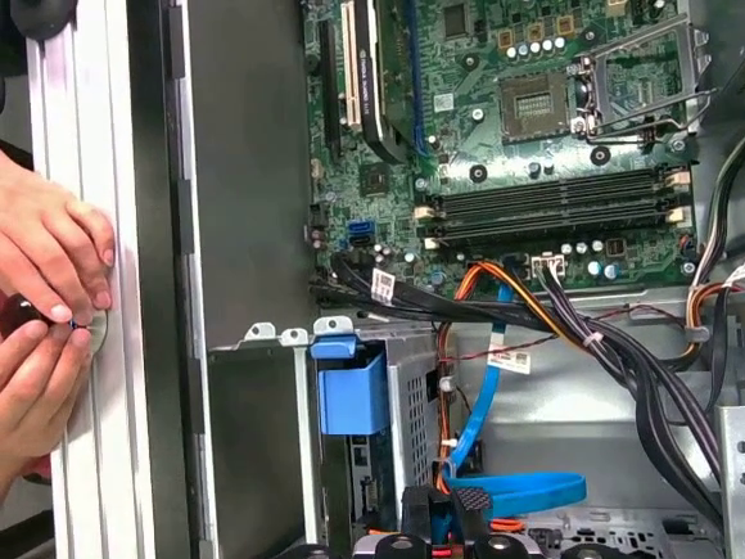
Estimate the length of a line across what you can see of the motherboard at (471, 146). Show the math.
Physical span ≈ 24.6 cm
Edges: (311, 148), (690, 145)
Apparent span = √((690 − 311)² + (148 − 145)²) = 379 px
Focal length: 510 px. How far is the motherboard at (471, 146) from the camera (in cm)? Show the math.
Depth = focal length × physical span ÷ apparent span = 510 × 24.6 ÷ 379 = 33.1 cm
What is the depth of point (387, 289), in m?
0.276
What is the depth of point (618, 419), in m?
0.323
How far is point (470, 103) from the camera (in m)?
0.334
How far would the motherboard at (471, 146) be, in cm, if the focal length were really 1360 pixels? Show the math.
Depth = focal length × physical span ÷ apparent span = 1360 × 24.6 ÷ 379 = 88.3 cm
